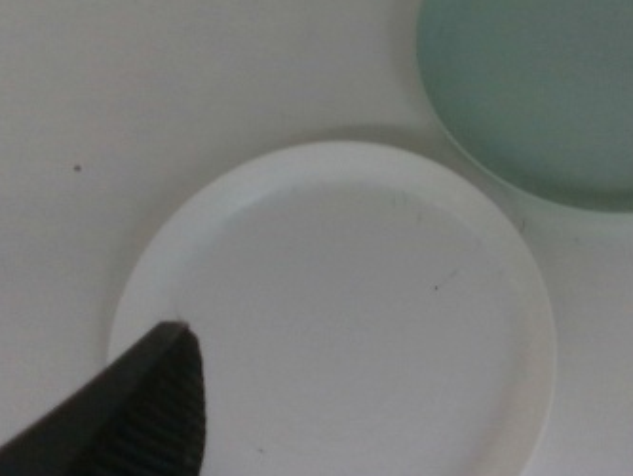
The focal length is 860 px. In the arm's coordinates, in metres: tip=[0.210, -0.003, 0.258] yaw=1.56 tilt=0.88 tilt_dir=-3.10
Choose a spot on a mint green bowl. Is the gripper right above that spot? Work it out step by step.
Mint green bowl: pixel (611, 54)
Where the gripper would land: below the picture
Error right in the picture ≈ 0.096 m
Error up in the picture ≈ 0.231 m
Picture right, in the arm's axes = (cos(yaw), sin(yaw)) = (cos(1.56), sin(1.56)) = (0.011, 1.000)
Picture up, in the arm's axes = (-sin(yaw), cos(yaw)) = (-1.000, 0.011)
Move = error right × picture right + error up × picture up = 0.096 × (0.011, 1.000) + 0.231 × (-1.000, 0.011) = (-0.230, 0.099) m
Goal = tip + move = (0.210, -0.003) + (-0.230, 0.099) = (-0.020, 0.096) m
Distance to move = √((-0.230)² + 0.099²) = 0.250 m
Lined up (within 0.02 m)? 0.250 ≥ 0.02, so no
